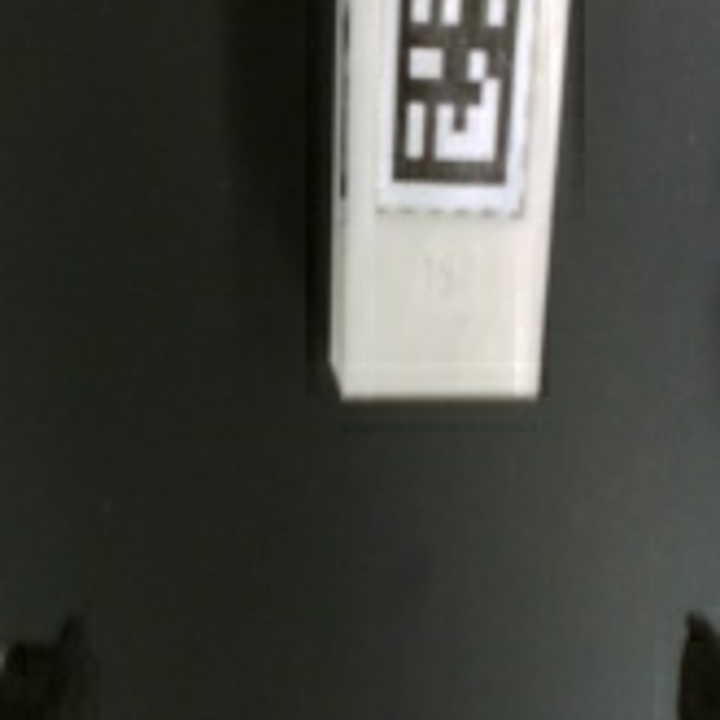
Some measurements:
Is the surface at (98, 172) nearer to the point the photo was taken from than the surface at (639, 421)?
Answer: yes
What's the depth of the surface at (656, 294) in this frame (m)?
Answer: 0.160 m
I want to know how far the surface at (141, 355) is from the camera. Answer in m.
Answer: 0.152 m
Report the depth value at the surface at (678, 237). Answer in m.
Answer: 0.158 m
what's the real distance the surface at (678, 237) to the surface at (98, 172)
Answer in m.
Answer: 0.128 m
